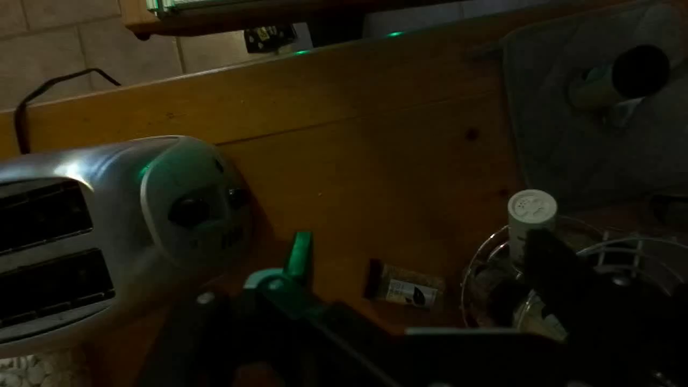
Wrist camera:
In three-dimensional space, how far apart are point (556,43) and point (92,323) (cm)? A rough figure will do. Straight-line distance, point (556,43) to point (92,323): 51 centimeters.
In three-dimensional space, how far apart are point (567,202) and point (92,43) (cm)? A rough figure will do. Straight-line distance, point (567,202) to point (92,43): 145 centimeters.
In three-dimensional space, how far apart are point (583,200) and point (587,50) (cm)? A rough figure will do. Straight-line distance, point (583,200) to point (587,50): 17 centimeters.
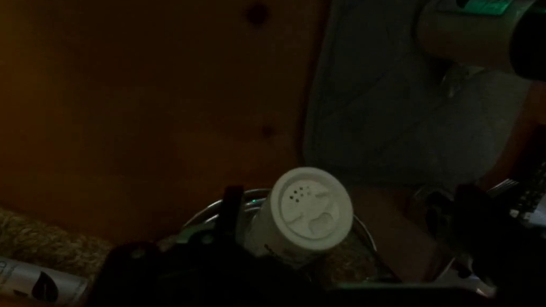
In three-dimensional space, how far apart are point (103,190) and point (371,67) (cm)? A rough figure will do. Straight-line distance, point (103,190) to point (371,67): 19 centimeters.
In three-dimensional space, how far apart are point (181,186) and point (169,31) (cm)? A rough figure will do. Straight-line distance, point (181,186) to point (169,31): 10 centimeters.
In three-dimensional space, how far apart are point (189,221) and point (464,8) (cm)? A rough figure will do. Straight-line distance, point (189,221) to point (464,8): 22 centimeters.
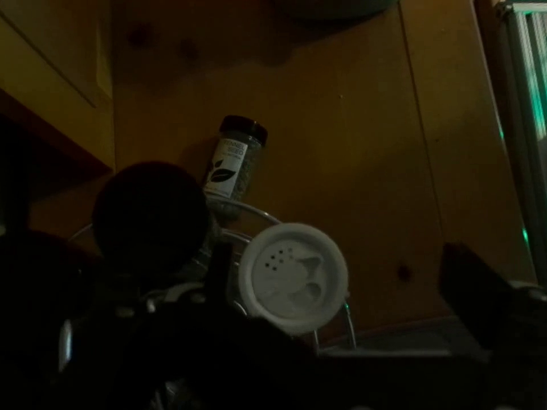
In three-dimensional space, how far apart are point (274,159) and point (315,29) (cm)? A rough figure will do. Straight-line distance, point (274,159) to point (315,29): 15 centimeters.
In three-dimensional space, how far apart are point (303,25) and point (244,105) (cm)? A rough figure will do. Straight-line distance, point (303,25) to point (244,105): 11 centimeters.
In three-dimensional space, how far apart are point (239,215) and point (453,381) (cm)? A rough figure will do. Straight-line distance, point (239,215) to point (453,381): 31 centimeters.
